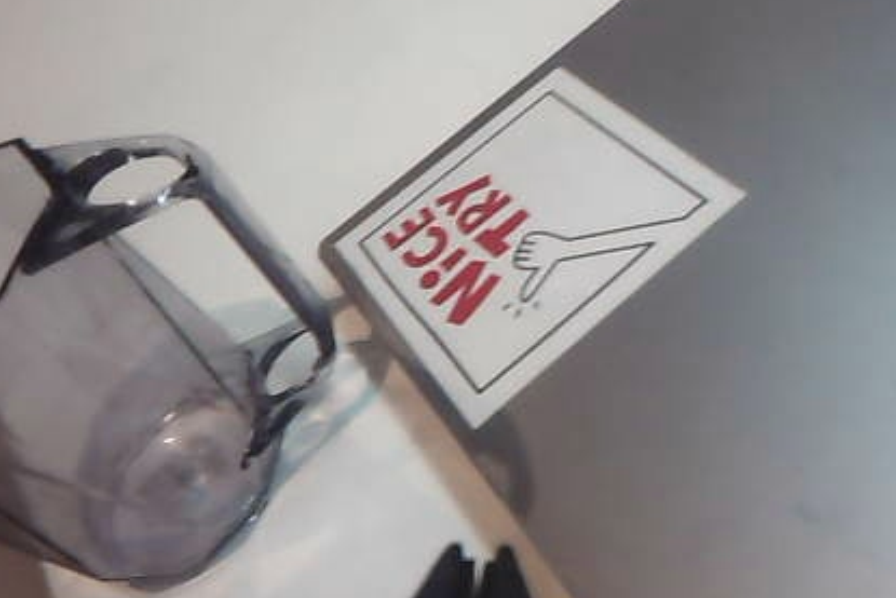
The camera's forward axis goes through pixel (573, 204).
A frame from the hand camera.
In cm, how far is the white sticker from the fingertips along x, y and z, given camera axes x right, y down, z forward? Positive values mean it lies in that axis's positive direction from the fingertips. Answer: (-0.3, -2.7, 17.6)
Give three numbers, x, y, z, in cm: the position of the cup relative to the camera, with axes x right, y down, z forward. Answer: (-11.1, 4.1, 22.7)
